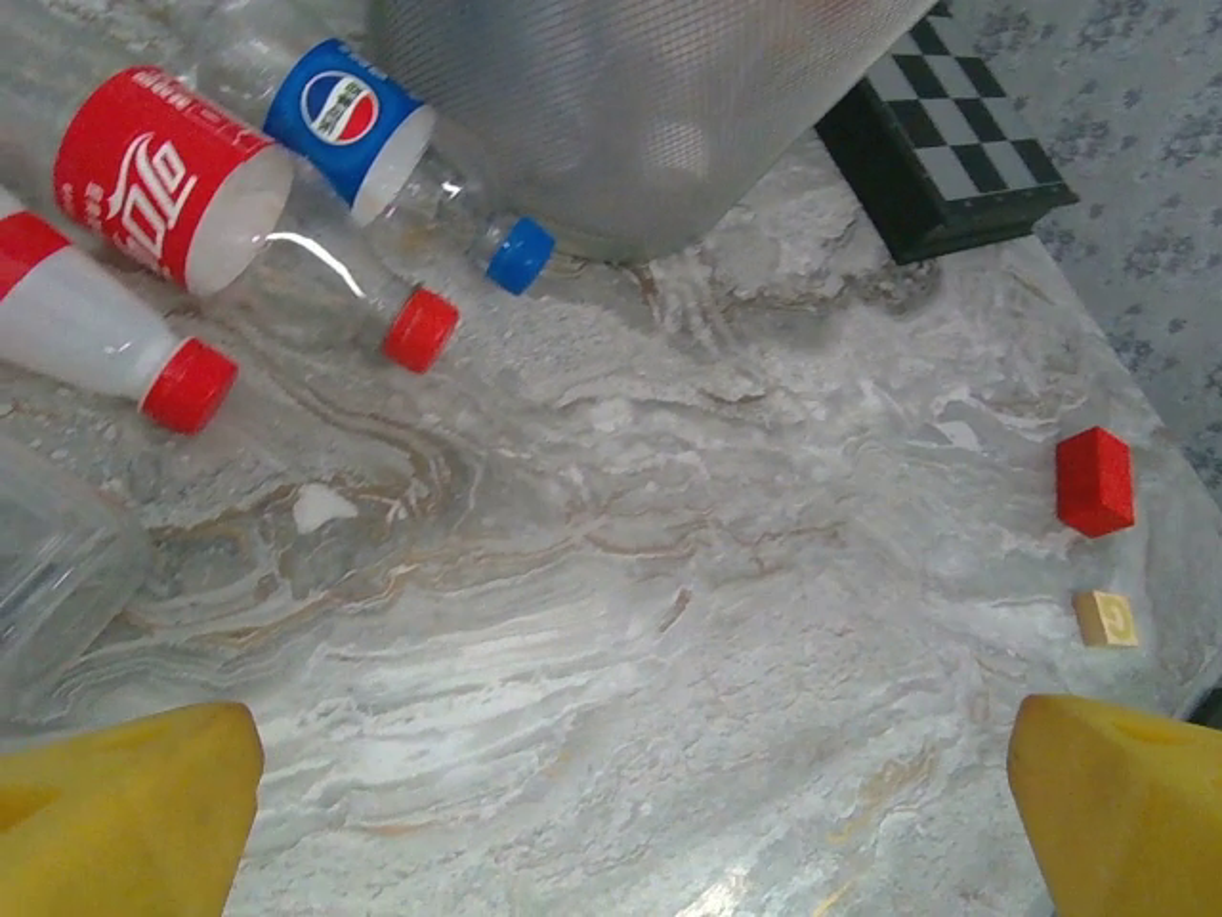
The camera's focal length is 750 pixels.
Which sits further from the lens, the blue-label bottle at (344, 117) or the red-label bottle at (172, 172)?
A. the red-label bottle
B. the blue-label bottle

B. the blue-label bottle

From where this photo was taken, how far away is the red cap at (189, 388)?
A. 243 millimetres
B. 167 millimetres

A. 243 millimetres

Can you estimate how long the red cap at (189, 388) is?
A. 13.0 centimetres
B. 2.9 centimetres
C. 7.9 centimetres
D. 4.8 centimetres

B. 2.9 centimetres

